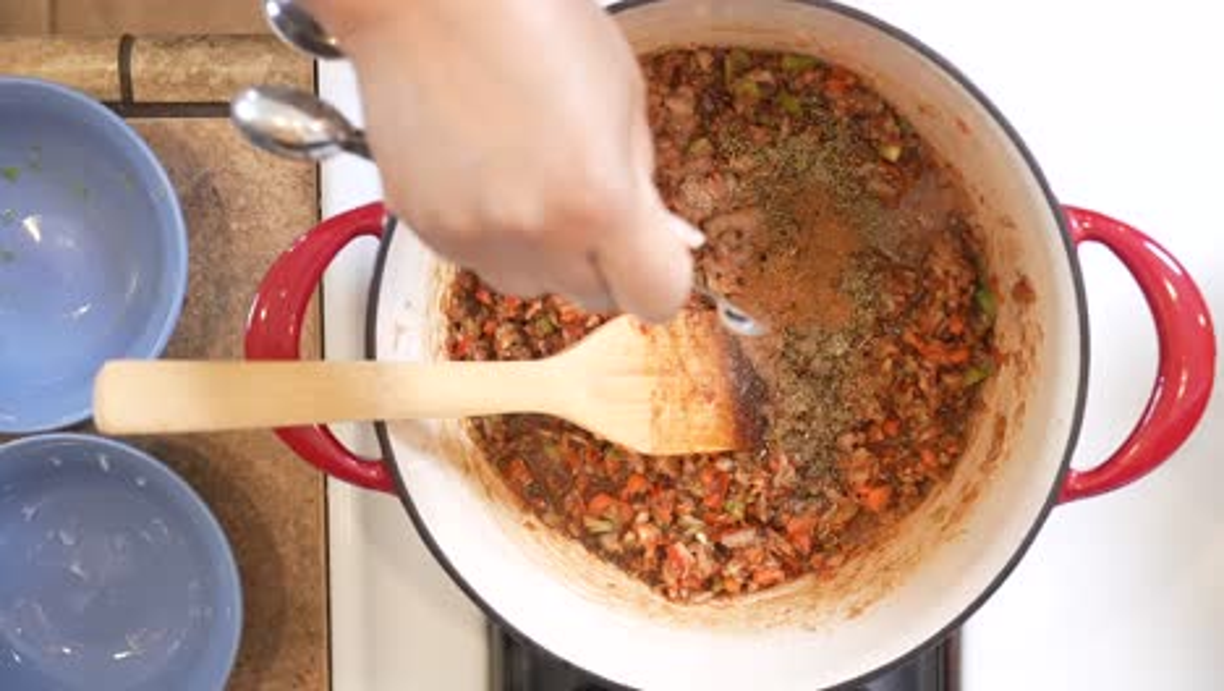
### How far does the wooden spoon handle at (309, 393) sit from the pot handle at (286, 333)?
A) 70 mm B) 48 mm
B

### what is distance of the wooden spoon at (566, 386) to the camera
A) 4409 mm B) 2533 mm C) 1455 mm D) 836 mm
D

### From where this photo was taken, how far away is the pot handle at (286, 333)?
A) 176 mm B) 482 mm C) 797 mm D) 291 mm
C

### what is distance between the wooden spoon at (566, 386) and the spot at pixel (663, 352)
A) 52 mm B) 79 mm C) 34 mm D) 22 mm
A

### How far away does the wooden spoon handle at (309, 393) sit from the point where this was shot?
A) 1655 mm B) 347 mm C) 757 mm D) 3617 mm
C

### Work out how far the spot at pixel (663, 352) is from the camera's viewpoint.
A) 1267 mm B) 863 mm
B

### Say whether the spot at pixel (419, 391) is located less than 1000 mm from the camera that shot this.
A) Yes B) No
A

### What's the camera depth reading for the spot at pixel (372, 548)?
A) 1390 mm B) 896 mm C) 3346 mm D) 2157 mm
B

